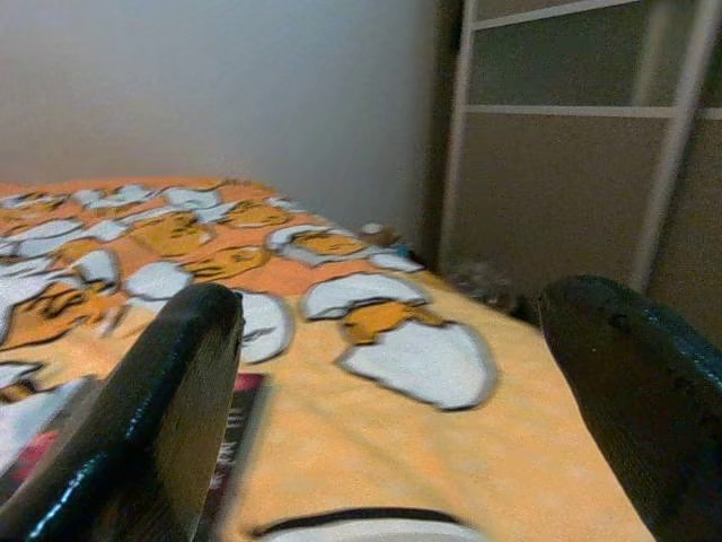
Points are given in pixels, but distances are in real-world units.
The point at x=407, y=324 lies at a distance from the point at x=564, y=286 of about 14.1 in.
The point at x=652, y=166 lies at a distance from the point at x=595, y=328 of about 41.6 in.
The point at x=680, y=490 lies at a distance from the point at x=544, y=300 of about 1.7 in.
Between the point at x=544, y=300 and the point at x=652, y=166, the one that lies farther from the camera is the point at x=652, y=166.
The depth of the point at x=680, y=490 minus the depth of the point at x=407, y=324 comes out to -15.1 in.
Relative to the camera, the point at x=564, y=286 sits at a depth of 3.7 in.
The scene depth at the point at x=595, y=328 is 3.2 in.
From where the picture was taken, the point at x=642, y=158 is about 38.0 in away.
